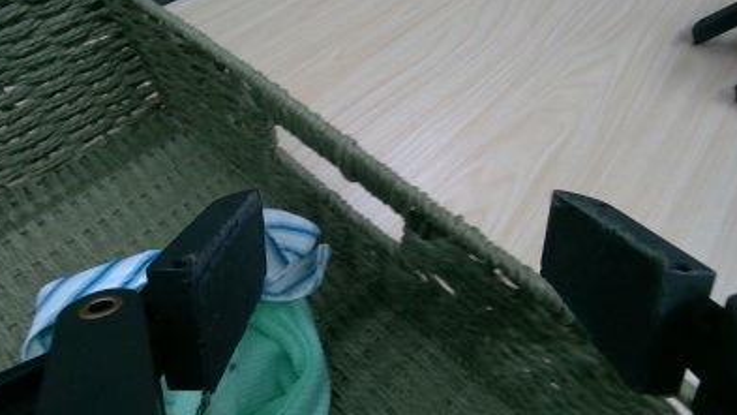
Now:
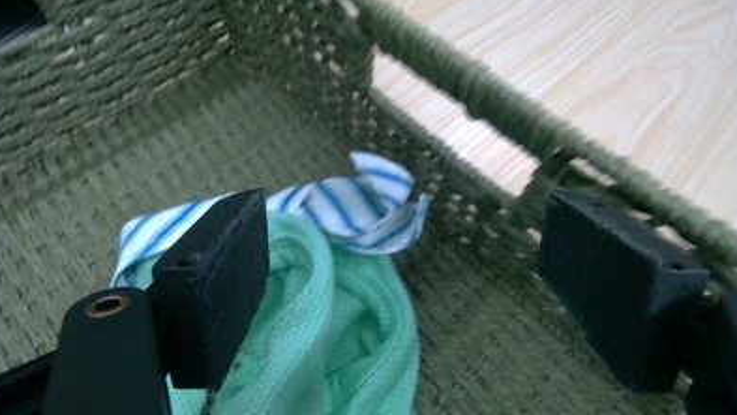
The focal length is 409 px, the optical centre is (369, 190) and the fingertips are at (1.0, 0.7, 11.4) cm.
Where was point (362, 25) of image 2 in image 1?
[256, 100]
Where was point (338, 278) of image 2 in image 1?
[256, 324]
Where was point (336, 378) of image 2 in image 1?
out of view
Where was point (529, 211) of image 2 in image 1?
[407, 257]
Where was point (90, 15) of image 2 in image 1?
[11, 84]
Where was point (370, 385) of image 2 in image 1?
out of view
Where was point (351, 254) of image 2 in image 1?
[265, 301]
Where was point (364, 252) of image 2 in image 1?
[273, 299]
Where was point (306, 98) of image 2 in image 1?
[230, 152]
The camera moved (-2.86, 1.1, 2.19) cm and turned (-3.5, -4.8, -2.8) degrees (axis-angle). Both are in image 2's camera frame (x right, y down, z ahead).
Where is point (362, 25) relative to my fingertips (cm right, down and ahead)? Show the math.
In image 1: (256, 100)
Lens distortion: small
With the camera's turn undone = (256, 100) rotated by (3.5, 4.8, 2.8) degrees = (296, 71)
Parallax in x = 296 - 362 = -66 px
Pixels from centre = 296 - 369 = -73 px
Depth = (focal length * move right - pixels from centre * move ahead) / parallax = (409 * (-2.86) - (-73) * 2.19) / (-66) = (-1169.74 - (-159.87)) / (-66) = -1009.87 / (-66) = 15.3 cm
Right of the camera = (x - centre x) * depth / focal length = (362 - 369) * 15.3 / 409 = -0.3 cm
Down from the camera = (y - centre y) * depth / focal length = (25 - 190) * 15.3 / 409 = -6.2 cm
Offset = (right, down, depth) - fingertips = (-0.3, -6.2, 15.3) - (1.0, 0.7, 11.4) = (-1.3, -6.9, 3.9) cm
If I closed now, would that point be between the fingertips? no
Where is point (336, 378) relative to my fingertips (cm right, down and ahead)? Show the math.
In image 1: out of view, so can't triangulate
Estimated depth ≈ 17.2 cm
Right of the camera = (x - centre x) * depth / focal length = (336 - 369) * 17.2 / 409 = -1.4 cm
Down from the camera = (y - centre y) * depth / focal length = (378 - 190) * 17.2 / 409 = 7.9 cm
Offset = (right, down, depth) - fingertips = (-1.4, 7.9, 17.2) - (1.0, 0.7, 11.4) = (-2.4, 7.2, 5.8) cm
If I closed now, would that point be between the fingertips? no
